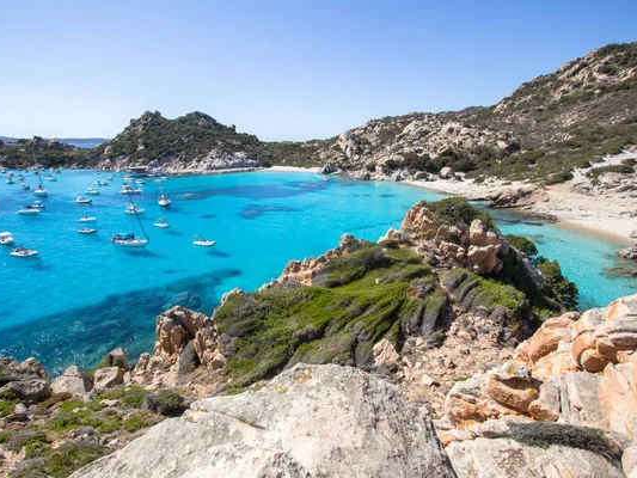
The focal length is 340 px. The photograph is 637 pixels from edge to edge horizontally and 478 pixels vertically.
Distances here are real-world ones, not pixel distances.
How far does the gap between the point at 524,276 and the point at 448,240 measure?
17.8ft

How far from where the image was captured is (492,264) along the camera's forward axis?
2252cm

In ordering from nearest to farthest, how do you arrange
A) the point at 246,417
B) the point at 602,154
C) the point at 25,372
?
the point at 246,417, the point at 25,372, the point at 602,154

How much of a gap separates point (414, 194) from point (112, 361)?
215 feet

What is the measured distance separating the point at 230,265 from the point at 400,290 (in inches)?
918

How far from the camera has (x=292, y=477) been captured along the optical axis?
9.74ft

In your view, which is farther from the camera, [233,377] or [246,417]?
[233,377]

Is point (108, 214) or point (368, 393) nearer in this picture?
point (368, 393)

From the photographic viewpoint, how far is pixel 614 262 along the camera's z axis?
33.3 metres

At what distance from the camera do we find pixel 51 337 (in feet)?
75.5

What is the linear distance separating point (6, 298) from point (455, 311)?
3659cm

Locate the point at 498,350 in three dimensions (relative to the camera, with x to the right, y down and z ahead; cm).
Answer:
(818, 508, 1558)

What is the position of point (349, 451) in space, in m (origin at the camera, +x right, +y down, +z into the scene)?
(0.34, 2.33, 3.71)

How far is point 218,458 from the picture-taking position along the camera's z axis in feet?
10.8

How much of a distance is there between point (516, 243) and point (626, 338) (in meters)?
25.8

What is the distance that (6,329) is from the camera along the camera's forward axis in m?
24.0

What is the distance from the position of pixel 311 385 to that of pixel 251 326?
13156 millimetres

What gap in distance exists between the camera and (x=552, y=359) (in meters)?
9.18

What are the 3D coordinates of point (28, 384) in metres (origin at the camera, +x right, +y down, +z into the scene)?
(-12.04, 6.02, 13.52)

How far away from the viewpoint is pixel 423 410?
188 inches

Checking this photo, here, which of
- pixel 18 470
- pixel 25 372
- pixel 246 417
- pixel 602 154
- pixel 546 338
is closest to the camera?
pixel 246 417

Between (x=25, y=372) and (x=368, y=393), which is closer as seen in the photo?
(x=368, y=393)

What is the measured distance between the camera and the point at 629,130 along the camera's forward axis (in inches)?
2561
